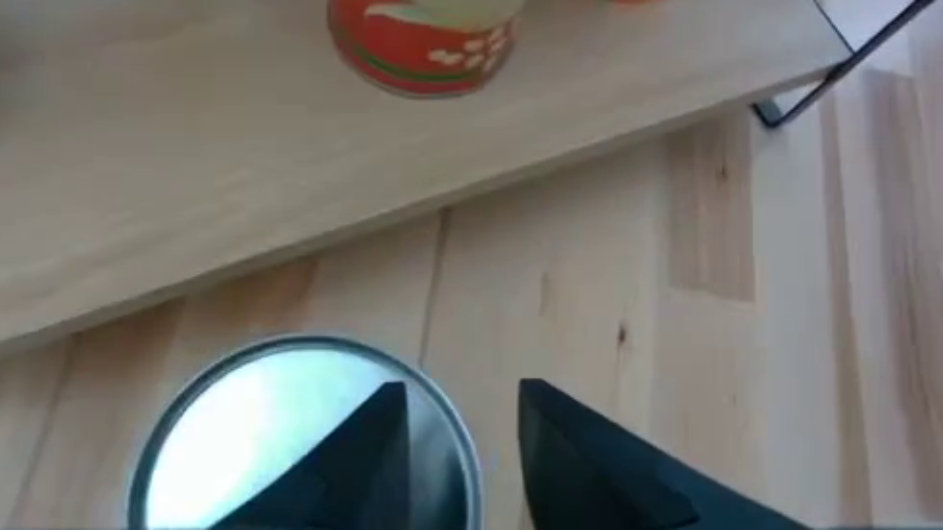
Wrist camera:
the can near (427, 2) less than 2.6 inches from the end effector fingertips
(yes/no)
No
Which way should the end effector shift to line up with the shelf board near (175, 148), left or right?
Left
Up or down relative to the camera picture to get the arm pointing at the shelf board near (175, 148)?
Up
